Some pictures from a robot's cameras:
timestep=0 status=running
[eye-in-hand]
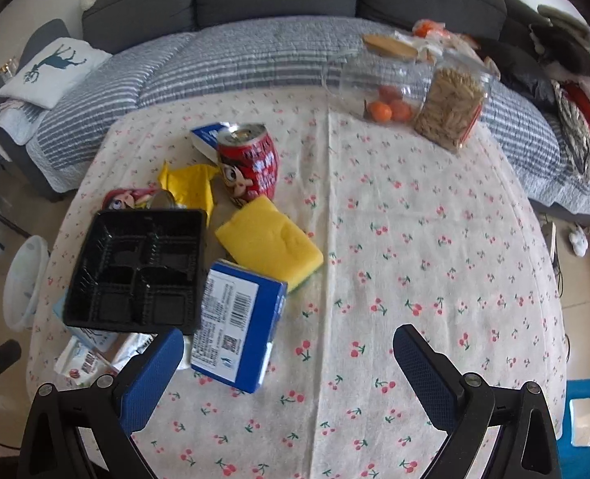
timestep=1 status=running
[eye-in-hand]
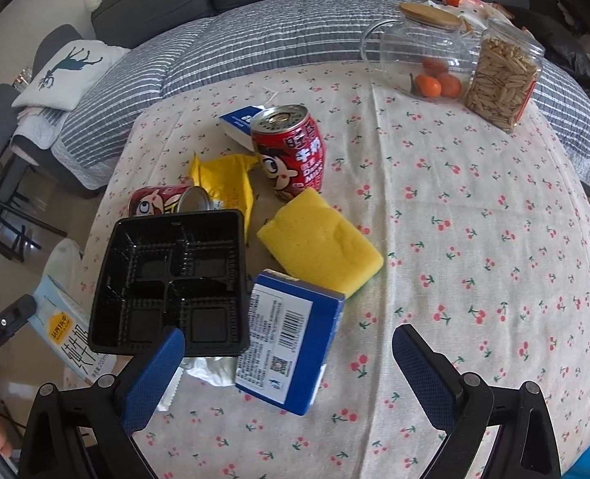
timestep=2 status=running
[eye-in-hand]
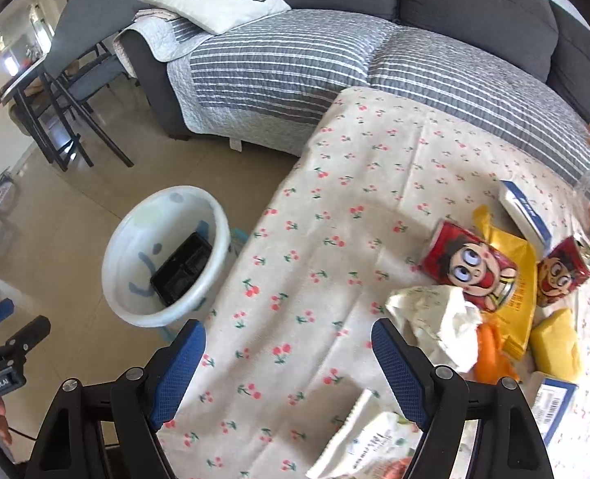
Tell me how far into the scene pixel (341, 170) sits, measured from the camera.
28.4 cm
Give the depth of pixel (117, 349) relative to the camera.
50.0 cm
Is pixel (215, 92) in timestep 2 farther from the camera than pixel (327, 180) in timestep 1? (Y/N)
Y
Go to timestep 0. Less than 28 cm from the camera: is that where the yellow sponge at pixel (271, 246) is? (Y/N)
Y
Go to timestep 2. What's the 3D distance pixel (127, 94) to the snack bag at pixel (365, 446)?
224.9 cm
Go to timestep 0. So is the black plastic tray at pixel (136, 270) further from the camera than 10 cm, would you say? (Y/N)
Y
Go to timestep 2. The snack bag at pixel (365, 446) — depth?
13.1 cm
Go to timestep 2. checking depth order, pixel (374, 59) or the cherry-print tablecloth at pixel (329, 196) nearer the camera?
the cherry-print tablecloth at pixel (329, 196)
